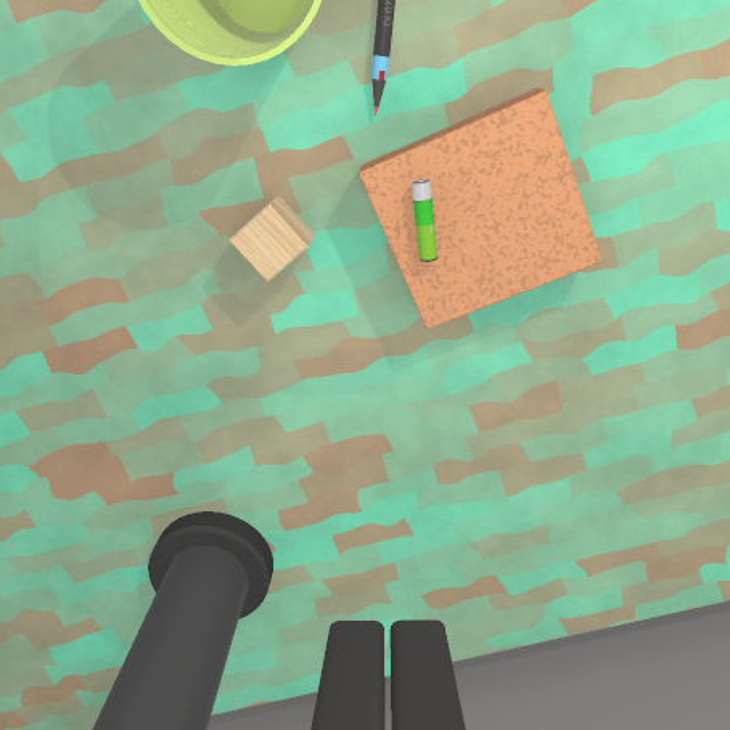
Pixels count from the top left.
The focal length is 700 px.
The box at (484, 208) lies at a distance from the battery at (425, 221) of about 0.035 m.
The cube at (272, 238) lies at a distance from pixel (428, 467) of about 0.198 m.
Pixel (621, 348) lies at a distance from pixel (233, 258) of about 0.256 m.
